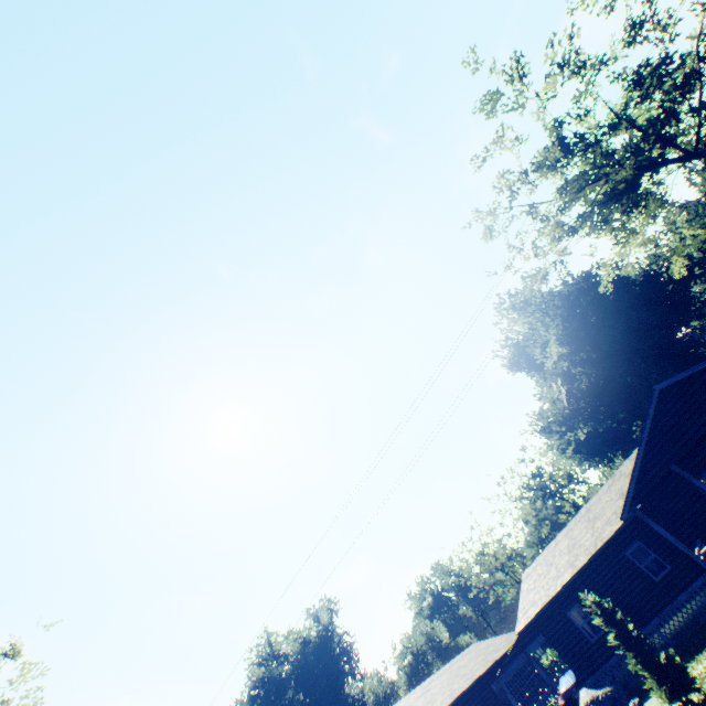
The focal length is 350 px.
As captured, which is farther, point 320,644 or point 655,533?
point 320,644

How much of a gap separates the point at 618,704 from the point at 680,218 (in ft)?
218

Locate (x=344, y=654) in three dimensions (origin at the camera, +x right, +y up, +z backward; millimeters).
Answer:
(-1500, -54700, -64000)

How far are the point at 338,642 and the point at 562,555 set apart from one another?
60760 millimetres

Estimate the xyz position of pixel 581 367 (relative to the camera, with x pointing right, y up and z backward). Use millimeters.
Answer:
(22999, -1496, -35469)

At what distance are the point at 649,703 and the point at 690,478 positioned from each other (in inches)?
362

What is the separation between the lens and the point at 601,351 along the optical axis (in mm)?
35062

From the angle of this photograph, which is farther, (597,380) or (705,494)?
(597,380)

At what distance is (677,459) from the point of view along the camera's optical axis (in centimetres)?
1527

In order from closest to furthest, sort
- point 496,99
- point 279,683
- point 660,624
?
point 496,99
point 660,624
point 279,683

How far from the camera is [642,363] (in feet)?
118

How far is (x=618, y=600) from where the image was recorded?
62.6 ft

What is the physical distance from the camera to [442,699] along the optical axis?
912 inches

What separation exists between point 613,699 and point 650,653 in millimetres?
5938

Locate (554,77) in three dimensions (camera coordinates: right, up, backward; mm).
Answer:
(8978, 12274, -15742)

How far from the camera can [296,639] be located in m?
69.0

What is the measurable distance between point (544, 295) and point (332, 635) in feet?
231

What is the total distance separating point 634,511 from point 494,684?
52.1 feet

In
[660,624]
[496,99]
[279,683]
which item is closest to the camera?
[496,99]

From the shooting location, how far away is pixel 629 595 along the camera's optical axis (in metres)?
18.8

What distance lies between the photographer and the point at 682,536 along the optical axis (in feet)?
58.9

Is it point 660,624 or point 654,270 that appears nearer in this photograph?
point 660,624

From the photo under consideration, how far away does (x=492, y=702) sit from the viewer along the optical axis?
83.1ft
